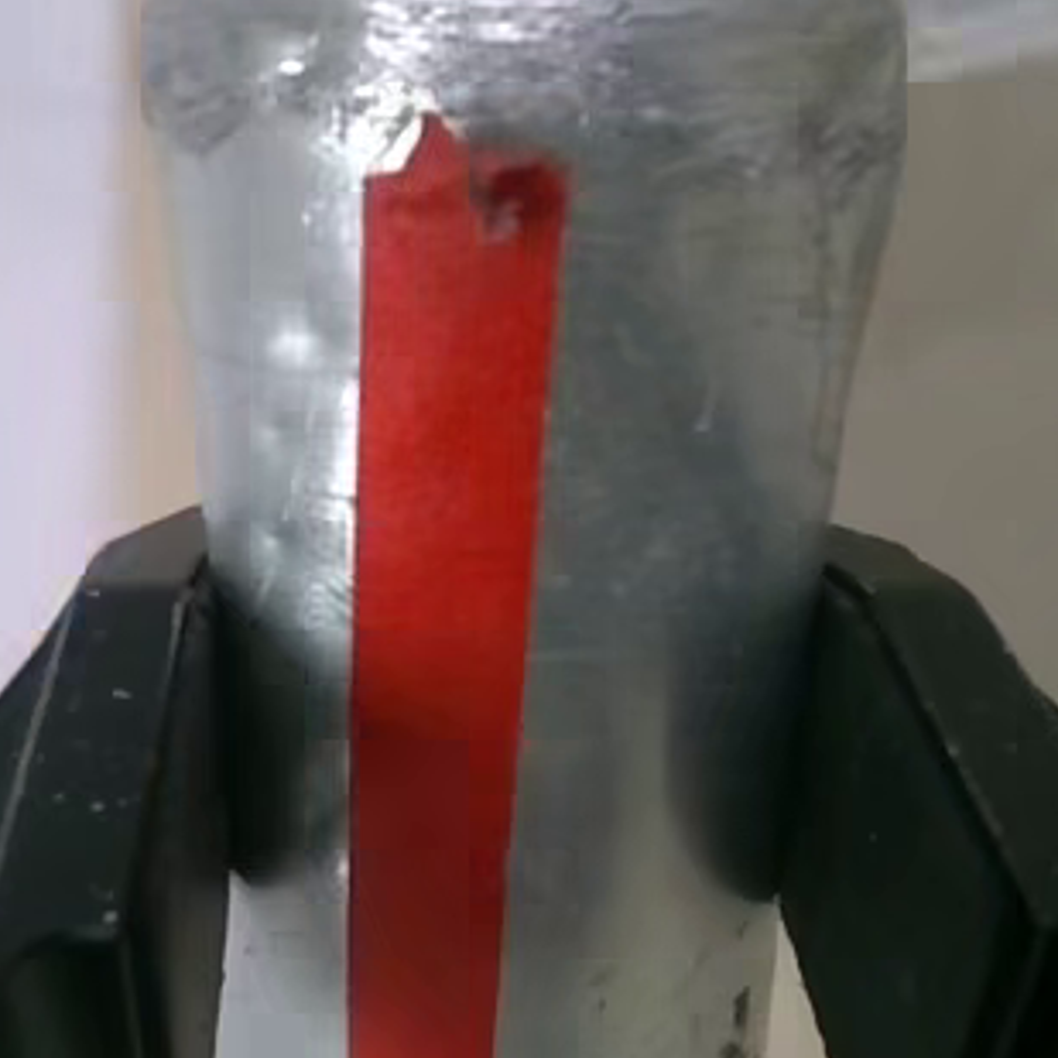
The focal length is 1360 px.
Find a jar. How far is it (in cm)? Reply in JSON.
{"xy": [511, 467], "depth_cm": 6.8}
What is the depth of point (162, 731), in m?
0.069
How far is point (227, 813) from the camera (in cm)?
8.7
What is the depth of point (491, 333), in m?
0.066
